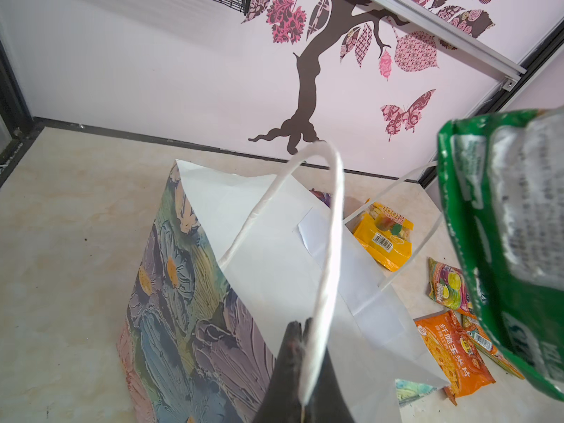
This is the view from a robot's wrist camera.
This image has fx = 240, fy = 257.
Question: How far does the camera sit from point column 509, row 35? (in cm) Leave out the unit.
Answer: 57.2

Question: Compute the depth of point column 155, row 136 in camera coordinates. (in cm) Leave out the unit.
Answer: 59.9

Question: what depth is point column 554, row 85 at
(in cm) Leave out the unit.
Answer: 58.3

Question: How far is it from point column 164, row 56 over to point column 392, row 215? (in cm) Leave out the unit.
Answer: 62.2

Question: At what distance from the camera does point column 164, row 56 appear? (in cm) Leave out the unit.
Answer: 48.7

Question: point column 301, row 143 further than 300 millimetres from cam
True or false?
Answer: True.

